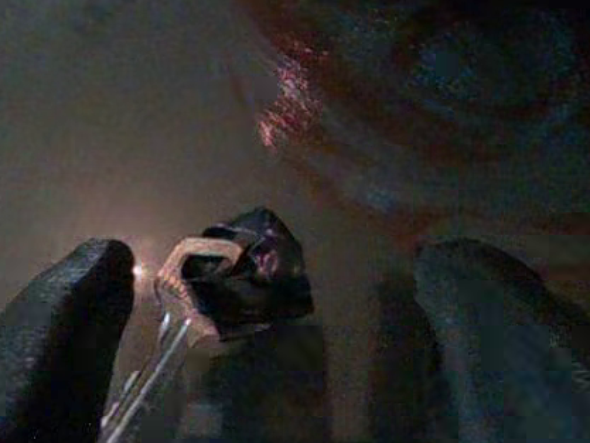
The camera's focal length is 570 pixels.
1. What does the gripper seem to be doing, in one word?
Grasping
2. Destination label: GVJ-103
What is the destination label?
GVJ-103
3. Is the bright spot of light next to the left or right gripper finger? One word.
Left
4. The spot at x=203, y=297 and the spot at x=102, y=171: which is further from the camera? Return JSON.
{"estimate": "spot at x=102, y=171"}
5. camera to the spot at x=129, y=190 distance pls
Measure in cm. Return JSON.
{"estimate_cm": 17.6}
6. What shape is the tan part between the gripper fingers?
It is a curved, hook-like loop.
